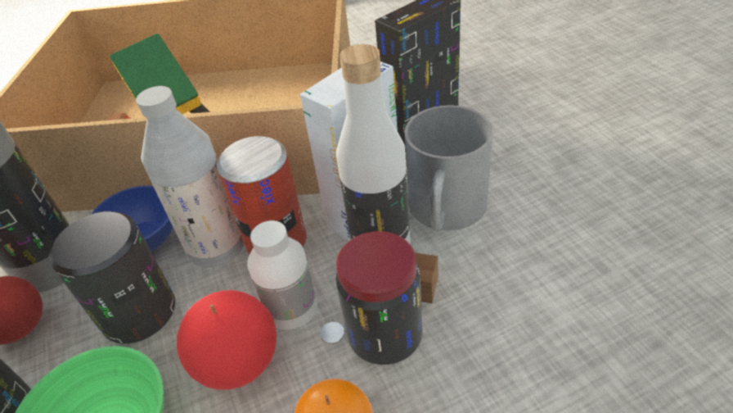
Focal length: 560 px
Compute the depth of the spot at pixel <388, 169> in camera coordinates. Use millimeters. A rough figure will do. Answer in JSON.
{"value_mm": 468}

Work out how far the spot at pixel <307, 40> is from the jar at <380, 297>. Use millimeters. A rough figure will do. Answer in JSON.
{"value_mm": 535}

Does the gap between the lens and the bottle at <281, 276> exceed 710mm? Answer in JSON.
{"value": false}

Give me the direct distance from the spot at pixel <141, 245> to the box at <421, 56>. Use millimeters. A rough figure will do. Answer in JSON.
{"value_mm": 344}

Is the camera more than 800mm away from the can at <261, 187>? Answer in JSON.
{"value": false}

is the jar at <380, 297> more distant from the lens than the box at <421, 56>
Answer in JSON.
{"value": false}

